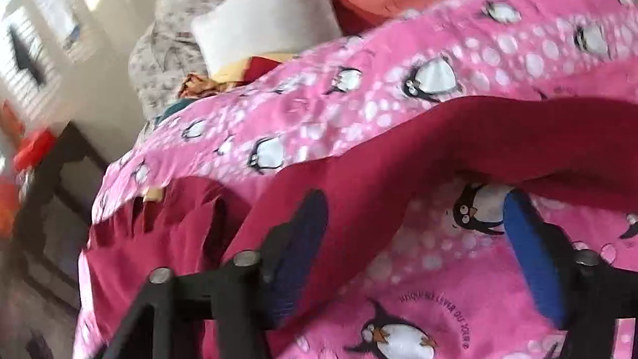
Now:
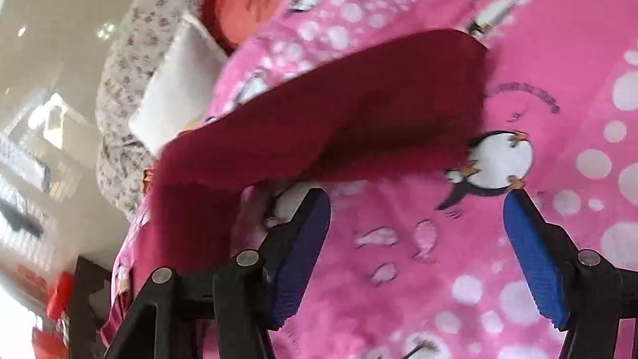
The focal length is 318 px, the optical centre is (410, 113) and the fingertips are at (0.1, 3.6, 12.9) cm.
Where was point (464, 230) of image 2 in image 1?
[634, 257]
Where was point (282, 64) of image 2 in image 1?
[475, 61]
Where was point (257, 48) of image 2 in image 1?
[444, 31]
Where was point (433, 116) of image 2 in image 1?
[633, 173]
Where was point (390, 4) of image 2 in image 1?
[580, 58]
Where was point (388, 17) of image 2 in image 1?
[576, 68]
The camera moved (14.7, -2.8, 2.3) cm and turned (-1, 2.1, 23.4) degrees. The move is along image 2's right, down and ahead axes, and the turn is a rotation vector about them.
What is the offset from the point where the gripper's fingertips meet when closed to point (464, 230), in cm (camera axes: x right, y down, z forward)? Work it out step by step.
In image 1: (634, 257)
Lens distortion: too large to triangulate
Depth by eye ≈ 14.3 cm
Right of the camera ≈ 2.6 cm
Down from the camera ≈ 5.6 cm
Offset = (right, down, depth) − fingertips = (2.6, 5.6, 14.3) − (0.1, 3.6, 12.9) = (2.5, 2.0, 1.4) cm
If I closed now, would that point be between the fingertips? no
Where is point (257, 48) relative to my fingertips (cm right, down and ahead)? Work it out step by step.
In image 1: (444, 31)
Lens distortion: too large to triangulate
Depth by eye ≈ 31.0 cm
Right of the camera ≈ -16.5 cm
Down from the camera ≈ -7.1 cm
Offset = (right, down, depth) − fingertips = (-16.5, -7.1, 31.0) − (0.1, 3.6, 12.9) = (-16.6, -10.7, 18.1) cm
If I closed now, would that point be between the fingertips? no
